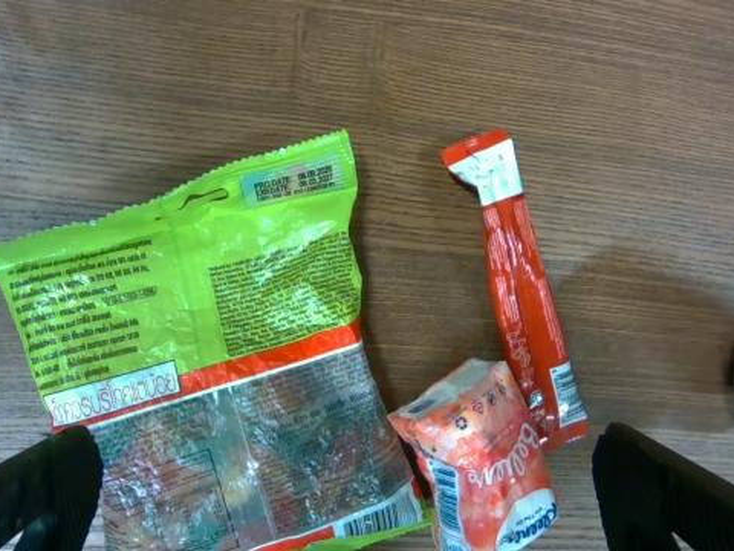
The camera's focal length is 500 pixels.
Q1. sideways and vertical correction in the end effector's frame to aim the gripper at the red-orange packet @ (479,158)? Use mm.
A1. right by 58mm, then up by 22mm

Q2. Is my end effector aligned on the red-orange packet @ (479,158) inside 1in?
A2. no

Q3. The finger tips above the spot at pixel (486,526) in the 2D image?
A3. yes

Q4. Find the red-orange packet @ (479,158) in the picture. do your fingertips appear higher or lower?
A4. lower

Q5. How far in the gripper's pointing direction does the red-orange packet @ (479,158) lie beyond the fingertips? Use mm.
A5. 151mm

